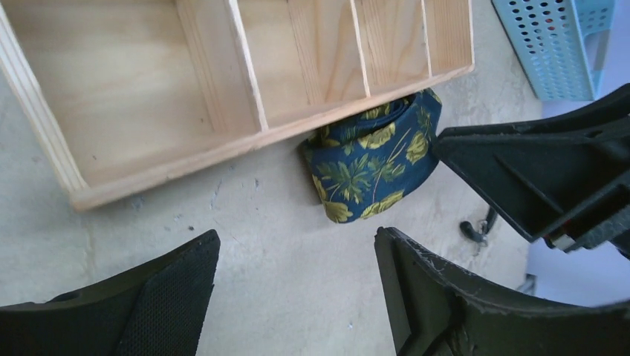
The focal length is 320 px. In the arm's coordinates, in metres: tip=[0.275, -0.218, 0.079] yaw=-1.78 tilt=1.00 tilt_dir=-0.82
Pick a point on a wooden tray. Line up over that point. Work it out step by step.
Wooden tray: at (160, 85)
Spot straight below the gripper: (231, 214)
Offset right in the picture ≈ -0.041 m
Offset up in the picture ≈ 0.073 m
Picture right, in the arm's axes = (cos(yaw), sin(yaw)) = (cos(-1.78), sin(-1.78)) = (-0.208, -0.978)
Picture up, in the arm's axes = (-sin(yaw), cos(yaw)) = (0.978, -0.208)
Move = offset right · picture right + offset up · picture up = -0.041 · (-0.208, -0.978) + 0.073 · (0.978, -0.208) = (0.080, 0.025) m
New position = tip + move = (0.275, -0.218) + (0.080, 0.025) = (0.355, -0.193) m
Length of the move = √(0.080² + 0.025²) = 0.084 m
Lined up before the move (within 0.02 m)? 0.084 ≥ 0.02, so no
